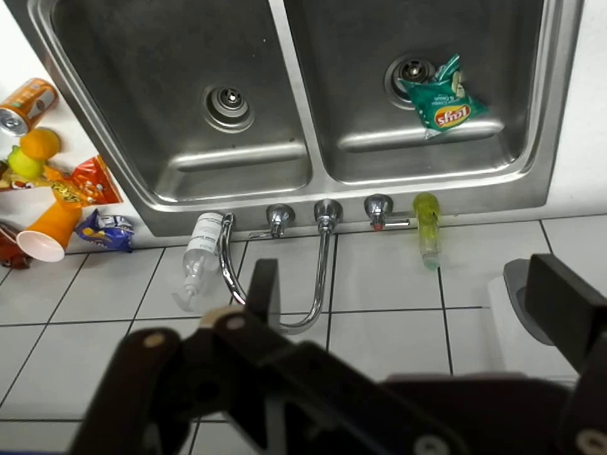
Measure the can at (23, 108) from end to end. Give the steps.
True size ~ 11.2 cm
Edge pixels: (1, 128), (52, 84)
Apparent size = sqrt((52 - 1)**2 + (128 - 84)**2) = 67 px
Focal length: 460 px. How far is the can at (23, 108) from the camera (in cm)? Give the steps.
Depth = focal length * true size / apparent size = 460 * 11.2 / 67 = 76.9 cm
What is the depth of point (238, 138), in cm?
99.8
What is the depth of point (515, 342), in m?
0.642
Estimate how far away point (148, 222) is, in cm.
102.0
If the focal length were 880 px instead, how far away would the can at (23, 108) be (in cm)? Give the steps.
Depth = focal length * true size / apparent size = 880 * 11.2 / 67 = 147.1 cm
